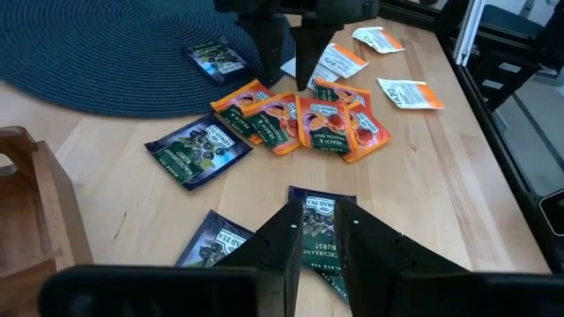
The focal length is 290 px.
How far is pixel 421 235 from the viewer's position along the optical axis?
267mm

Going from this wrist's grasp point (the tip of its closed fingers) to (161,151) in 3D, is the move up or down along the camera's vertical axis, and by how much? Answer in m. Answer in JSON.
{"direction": "up", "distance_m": 0.028}

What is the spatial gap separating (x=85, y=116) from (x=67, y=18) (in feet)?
0.558

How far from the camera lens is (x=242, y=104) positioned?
1.009 ft

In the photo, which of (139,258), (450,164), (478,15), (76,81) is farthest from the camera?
(478,15)

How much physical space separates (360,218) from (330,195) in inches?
7.28

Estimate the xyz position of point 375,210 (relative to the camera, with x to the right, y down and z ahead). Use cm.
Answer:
(8.7, 4.6, 27.2)

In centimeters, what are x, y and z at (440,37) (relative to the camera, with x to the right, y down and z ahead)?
(30.9, -24.9, 56.3)

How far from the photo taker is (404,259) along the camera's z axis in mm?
61

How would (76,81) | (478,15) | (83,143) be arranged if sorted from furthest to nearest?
1. (478,15)
2. (76,81)
3. (83,143)

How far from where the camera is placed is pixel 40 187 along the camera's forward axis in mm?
169

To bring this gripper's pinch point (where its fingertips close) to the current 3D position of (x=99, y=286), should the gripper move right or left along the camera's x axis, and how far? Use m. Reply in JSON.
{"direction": "left", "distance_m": 0.033}

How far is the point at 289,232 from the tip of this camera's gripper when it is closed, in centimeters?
3.6

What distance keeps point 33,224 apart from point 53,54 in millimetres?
202

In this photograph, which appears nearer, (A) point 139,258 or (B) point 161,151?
(A) point 139,258

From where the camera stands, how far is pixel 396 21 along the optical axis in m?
0.560

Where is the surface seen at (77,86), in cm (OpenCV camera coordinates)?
(-20.5, -7.5, 28.0)

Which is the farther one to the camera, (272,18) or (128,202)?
(272,18)

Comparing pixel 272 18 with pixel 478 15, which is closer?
pixel 272 18

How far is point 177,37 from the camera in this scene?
36.5cm

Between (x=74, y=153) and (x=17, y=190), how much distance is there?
5.0 cm

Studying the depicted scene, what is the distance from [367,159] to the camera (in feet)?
1.019

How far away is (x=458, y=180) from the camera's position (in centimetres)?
32.4

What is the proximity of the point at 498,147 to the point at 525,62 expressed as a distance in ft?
1.230

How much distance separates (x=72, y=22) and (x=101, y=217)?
27.0cm

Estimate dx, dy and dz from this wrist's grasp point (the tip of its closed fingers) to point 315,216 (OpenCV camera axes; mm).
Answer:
(17, 27, 137)

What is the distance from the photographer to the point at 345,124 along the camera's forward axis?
322 millimetres
